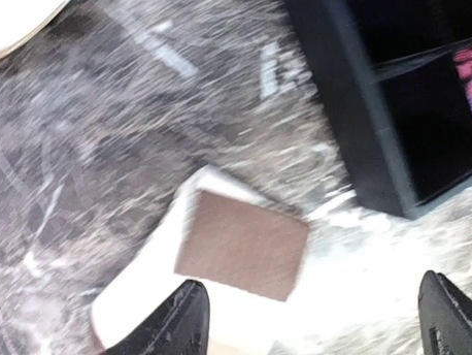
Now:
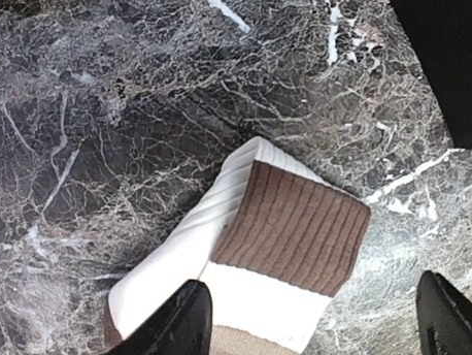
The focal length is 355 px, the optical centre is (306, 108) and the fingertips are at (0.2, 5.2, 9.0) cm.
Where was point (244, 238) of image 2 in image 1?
[201, 254]
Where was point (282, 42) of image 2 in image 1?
[222, 82]
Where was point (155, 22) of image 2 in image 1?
[114, 74]
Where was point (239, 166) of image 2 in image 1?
[193, 192]
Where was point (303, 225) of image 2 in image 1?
[249, 242]
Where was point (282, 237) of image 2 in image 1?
[232, 252]
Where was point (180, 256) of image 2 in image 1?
[149, 271]
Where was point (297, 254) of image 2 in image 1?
[246, 266]
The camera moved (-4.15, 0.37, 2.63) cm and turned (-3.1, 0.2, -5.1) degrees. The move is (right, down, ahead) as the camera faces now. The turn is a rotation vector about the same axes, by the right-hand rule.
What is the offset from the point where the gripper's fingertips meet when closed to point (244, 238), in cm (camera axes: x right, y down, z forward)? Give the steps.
Same point in image 1: (201, 254)
Lens distortion: too large to triangulate
Depth by eye ~ 17.3 cm
Right of the camera ~ -3.2 cm
Down from the camera ~ 6.7 cm
Offset = (right, down, depth) - fingertips = (-3.2, 6.7, 17.3) - (0.2, 5.2, 9.0) = (-3.4, 1.5, 8.3) cm
If I closed now, would that point be between the fingertips? no
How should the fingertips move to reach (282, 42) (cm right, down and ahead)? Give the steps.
Same point in image 1: (222, 82)
Lens distortion: small
Corrected for the turn = (222, 82) rotated by (3.1, -0.2, 5.1) degrees = (224, 55)
Shift in x = 224 - 282 = -58 px
Pixels from centre = 224 - 306 = -82 px
Depth = (focal length * move right - pixels from centre * move ahead) / shift = (355 * (-4.15) - (-82) * 2.63) / (-58) = (-1473.25 - (-215.66)) / (-58) = -1257.59 / (-58) = 21.7 cm
Right of the camera = (x - centre x) * depth / focal length = (282 - 306) * 21.7 / 355 = -1.5 cm
Down from the camera = (y - centre y) * depth / focal length = (42 - 108) * 21.7 / 355 = -4.0 cm
Offset = (right, down, depth) - fingertips = (-1.5, -4.0, 21.7) - (0.2, 5.2, 9.0) = (-1.7, -9.2, 12.7) cm
If I closed now, would that point be between the fingertips? no
